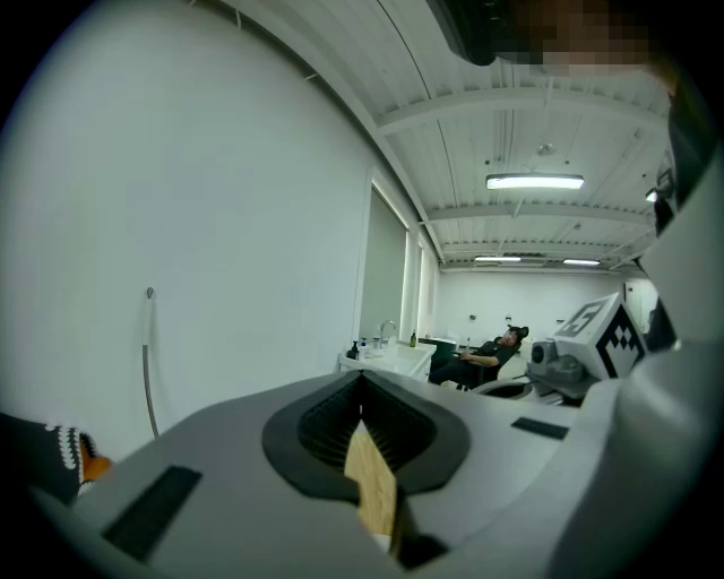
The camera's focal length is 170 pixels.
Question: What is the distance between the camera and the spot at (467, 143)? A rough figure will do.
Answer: Around 125 cm

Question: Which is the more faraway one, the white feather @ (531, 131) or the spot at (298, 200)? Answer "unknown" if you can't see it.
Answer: unknown

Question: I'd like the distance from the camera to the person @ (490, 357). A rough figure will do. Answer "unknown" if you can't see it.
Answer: Around 141 cm

